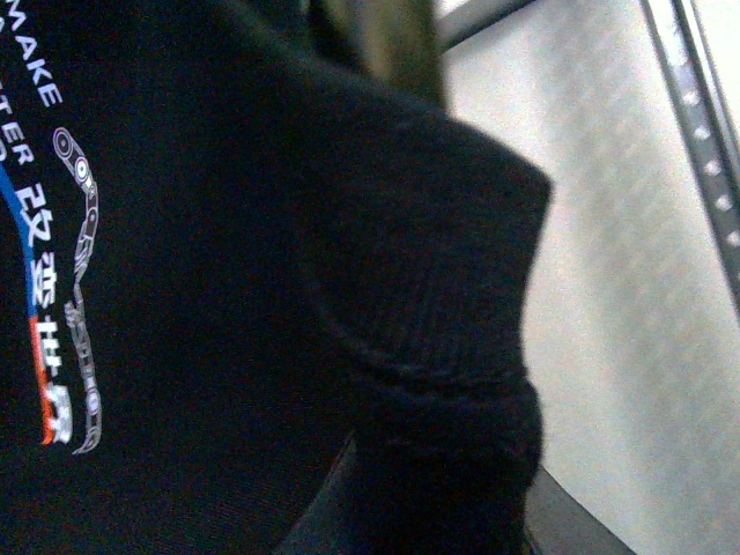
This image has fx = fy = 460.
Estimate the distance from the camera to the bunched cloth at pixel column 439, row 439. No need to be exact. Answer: 7 cm
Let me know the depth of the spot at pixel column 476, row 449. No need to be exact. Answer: 7 cm
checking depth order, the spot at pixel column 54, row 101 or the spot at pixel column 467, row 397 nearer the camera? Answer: The spot at pixel column 467, row 397
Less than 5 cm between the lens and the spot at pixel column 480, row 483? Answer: No
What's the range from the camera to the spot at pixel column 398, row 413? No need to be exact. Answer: 7 cm
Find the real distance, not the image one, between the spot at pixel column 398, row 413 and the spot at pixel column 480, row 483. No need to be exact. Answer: 2 cm
